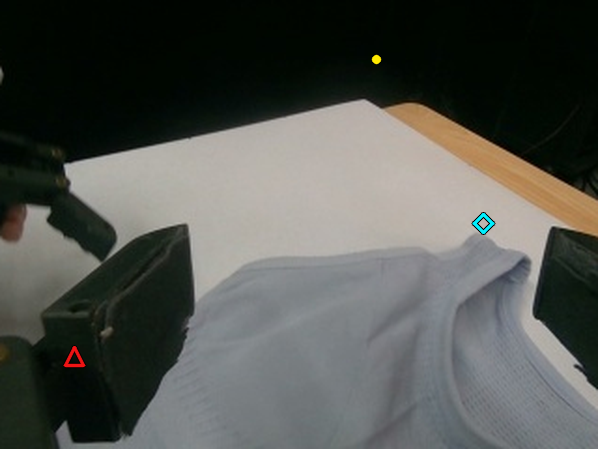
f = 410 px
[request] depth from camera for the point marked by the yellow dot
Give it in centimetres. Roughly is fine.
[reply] 107 cm
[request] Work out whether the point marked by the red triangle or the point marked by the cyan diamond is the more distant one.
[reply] the point marked by the cyan diamond
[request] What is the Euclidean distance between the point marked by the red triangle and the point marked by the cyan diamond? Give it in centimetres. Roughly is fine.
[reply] 35 cm
